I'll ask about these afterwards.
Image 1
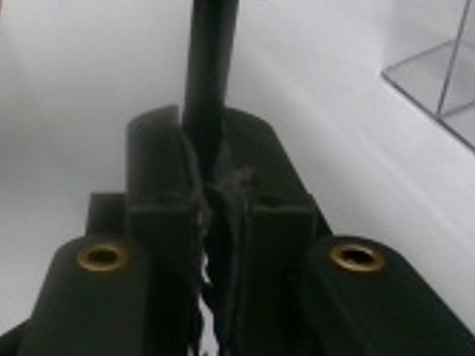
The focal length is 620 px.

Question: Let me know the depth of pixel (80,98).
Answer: 32.6 centimeters

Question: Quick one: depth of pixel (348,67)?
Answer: 33.6 centimeters

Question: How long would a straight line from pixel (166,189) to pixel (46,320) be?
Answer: 2.7 centimeters

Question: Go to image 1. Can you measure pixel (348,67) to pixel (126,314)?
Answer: 29.1 centimeters

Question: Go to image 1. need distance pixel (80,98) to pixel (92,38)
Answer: 5.4 centimeters

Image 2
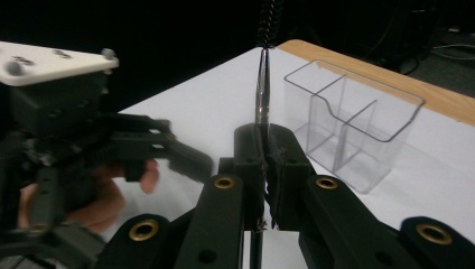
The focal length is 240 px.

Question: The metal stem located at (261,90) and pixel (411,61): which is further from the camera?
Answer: pixel (411,61)

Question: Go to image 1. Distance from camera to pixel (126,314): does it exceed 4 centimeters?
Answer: yes

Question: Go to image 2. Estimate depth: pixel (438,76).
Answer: 143.0 centimeters

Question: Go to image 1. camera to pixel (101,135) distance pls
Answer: 30.7 centimeters

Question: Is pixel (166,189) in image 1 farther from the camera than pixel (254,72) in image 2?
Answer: no

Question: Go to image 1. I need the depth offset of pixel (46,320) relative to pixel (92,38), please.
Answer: -30.0 centimeters

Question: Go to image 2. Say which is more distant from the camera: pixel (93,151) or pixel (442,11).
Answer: pixel (442,11)

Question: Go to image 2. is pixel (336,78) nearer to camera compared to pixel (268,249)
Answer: no

